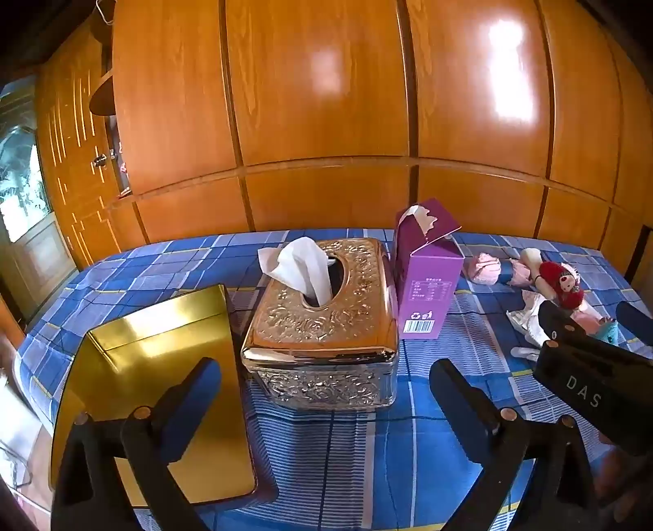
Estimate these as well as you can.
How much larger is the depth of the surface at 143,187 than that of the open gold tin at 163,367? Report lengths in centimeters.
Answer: 26.0
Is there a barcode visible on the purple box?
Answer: Yes, a barcode is printed near the bottom of the purple box.
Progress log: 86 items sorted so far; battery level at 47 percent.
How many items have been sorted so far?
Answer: 86 items.
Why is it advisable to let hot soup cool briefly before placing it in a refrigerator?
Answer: Letting it cool briefly helps to avoid warming the other food stored in the refrigerator.
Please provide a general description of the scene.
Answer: A table covered with a blue checked cloth holds a shiny gold tray, an ornate tissue box, a purple carton and a cluster of small soft items. Behind it is a glossy wood-panelled surface, and black gripper parts extend into the view from the edges.
